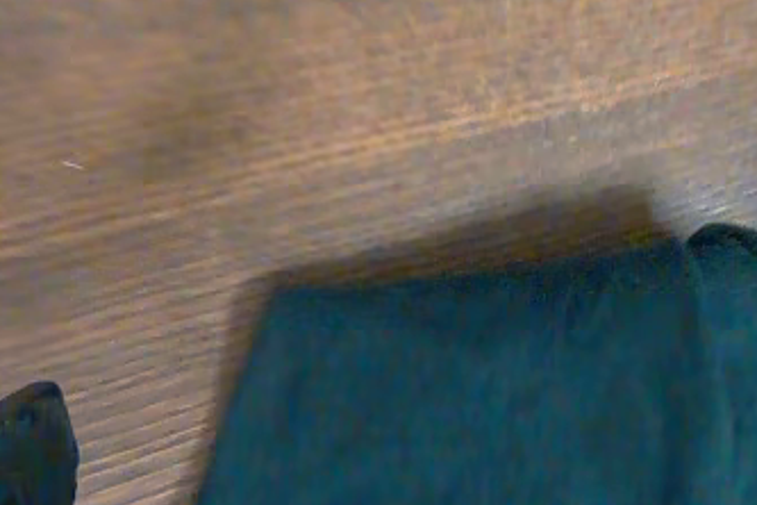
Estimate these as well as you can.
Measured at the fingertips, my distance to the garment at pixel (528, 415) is 6.7 cm.
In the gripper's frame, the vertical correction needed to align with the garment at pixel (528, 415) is 4.5 cm down.
